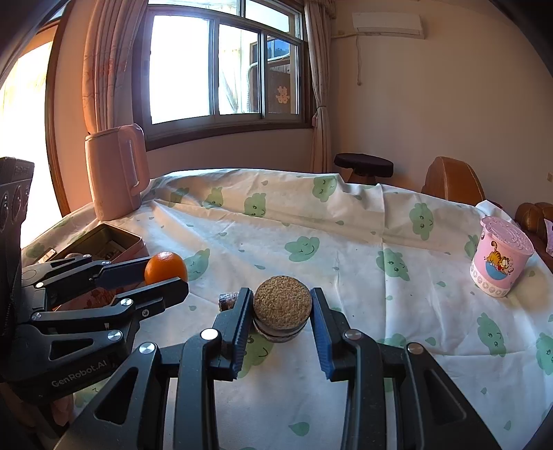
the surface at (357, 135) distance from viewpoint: 211.8 centimeters
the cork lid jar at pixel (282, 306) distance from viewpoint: 10.5 centimeters
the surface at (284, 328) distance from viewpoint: 9.8 centimeters
